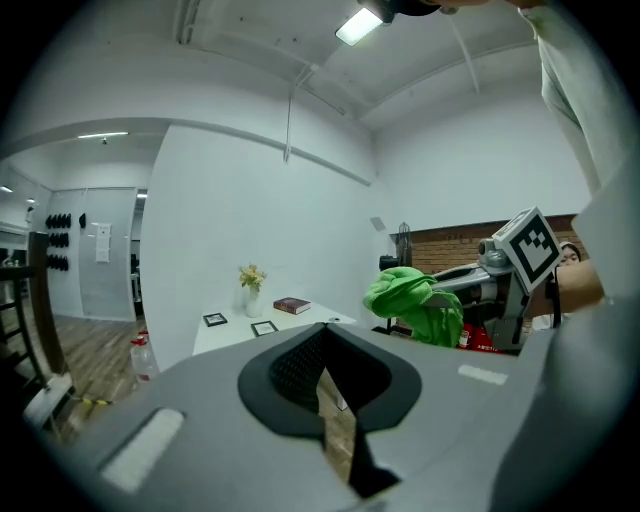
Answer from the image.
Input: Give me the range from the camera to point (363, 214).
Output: 185.9 cm
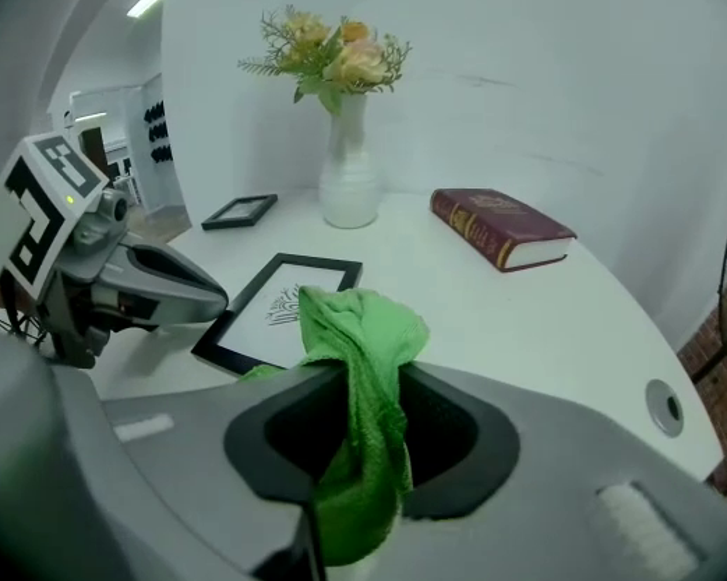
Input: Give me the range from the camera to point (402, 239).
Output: 30.1 cm
